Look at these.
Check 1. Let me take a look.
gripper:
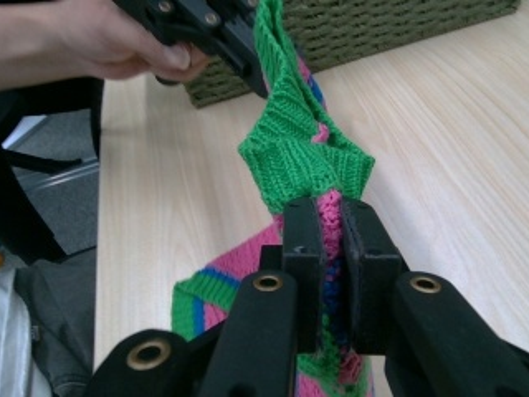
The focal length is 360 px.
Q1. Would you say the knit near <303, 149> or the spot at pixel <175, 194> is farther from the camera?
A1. The spot at pixel <175, 194>.

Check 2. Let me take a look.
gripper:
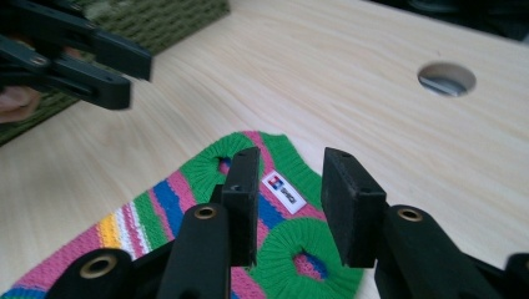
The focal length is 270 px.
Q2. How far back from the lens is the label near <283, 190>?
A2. About 205 mm.

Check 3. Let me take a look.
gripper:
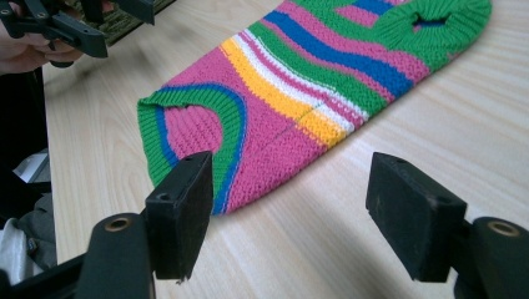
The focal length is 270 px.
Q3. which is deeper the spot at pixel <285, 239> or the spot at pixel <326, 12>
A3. The spot at pixel <326, 12>.

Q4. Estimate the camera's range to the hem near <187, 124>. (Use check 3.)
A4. About 208 mm.

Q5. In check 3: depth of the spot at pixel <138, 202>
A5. About 192 mm.

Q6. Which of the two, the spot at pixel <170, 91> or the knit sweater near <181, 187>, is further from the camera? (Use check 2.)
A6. The spot at pixel <170, 91>.

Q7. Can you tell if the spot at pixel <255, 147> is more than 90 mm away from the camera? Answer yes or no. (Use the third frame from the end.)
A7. Yes.

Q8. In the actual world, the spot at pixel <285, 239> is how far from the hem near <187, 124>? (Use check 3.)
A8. About 117 mm.

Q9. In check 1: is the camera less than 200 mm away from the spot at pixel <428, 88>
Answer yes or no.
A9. No.

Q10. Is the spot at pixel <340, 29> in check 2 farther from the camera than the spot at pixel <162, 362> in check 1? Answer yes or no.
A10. Yes.

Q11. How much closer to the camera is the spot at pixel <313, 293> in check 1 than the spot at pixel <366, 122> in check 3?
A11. 88 mm.

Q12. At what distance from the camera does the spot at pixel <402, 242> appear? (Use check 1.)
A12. About 251 mm.

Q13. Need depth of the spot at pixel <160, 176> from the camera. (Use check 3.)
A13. About 190 mm.

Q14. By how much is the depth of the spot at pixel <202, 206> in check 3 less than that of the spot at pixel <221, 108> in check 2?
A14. 199 mm.

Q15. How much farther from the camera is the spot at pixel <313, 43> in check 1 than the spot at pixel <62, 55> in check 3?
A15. 57 mm.

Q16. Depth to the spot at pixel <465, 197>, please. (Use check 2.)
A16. About 190 mm.

